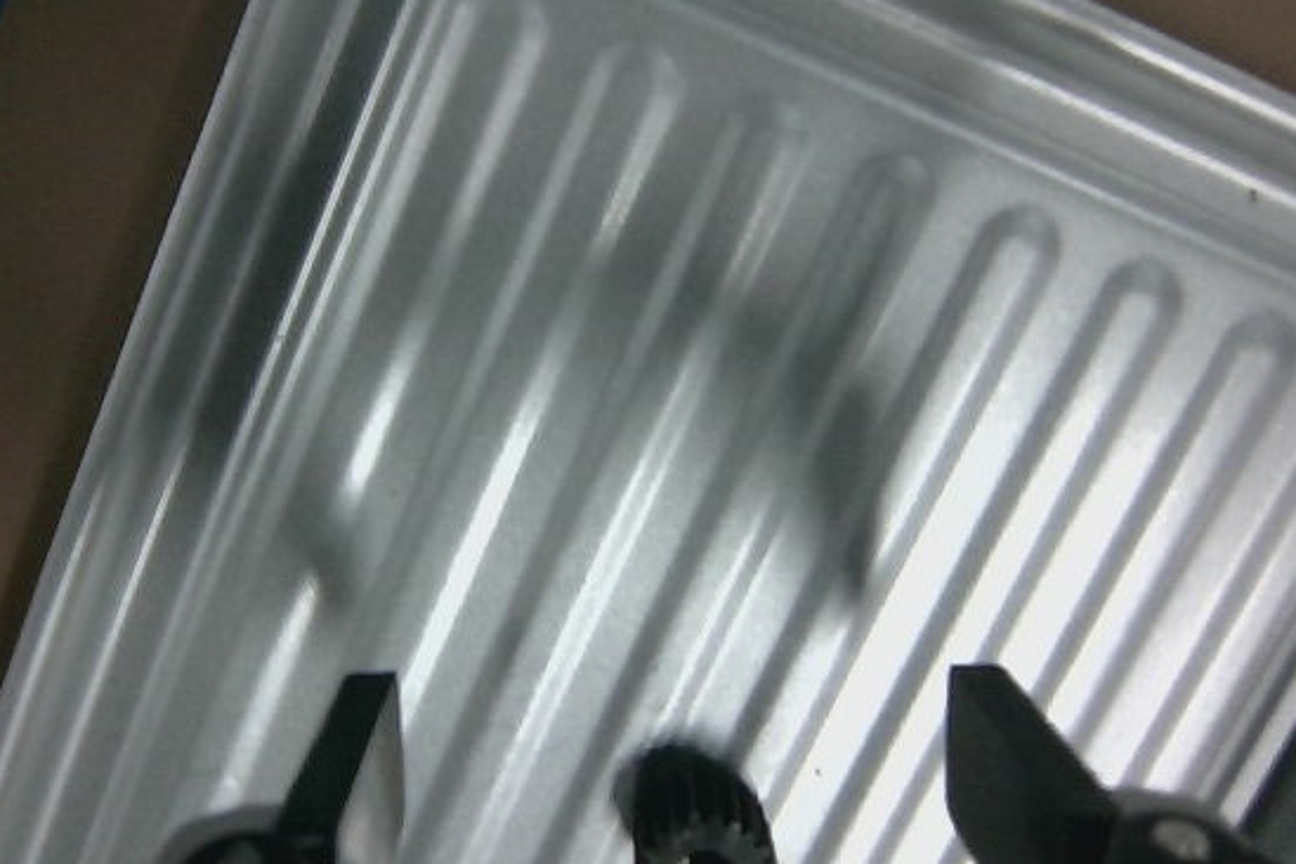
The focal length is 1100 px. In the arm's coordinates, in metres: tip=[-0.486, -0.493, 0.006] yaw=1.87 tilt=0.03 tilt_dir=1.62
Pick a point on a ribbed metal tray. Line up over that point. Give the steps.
Ribbed metal tray: at (784, 315)
Spot straight below the gripper: (660, 673)
Gap right in the image ≈ 0.019 m
Gap up in the image ≈ 0.057 m
Image right, in the arm's axes = (cos(yaw), sin(yaw)) = (cos(1.87), sin(1.87)) = (-0.295, 0.956)
Image up, in the arm's axes = (-sin(yaw), cos(yaw)) = (-0.956, -0.295)
Move = gap right · image right + gap up · image up = 0.019 · (-0.295, 0.956) + 0.057 · (-0.956, -0.295) = (-0.060, 0.001) m
New position = tip + move = (-0.486, -0.493) + (-0.060, 0.001) = (-0.546, -0.492) m
Length of the move = √((-0.060)² + 0.001²) = 0.060 m
Lined up to begin with (within 0.02 m)? 0.060 ≥ 0.02, so no
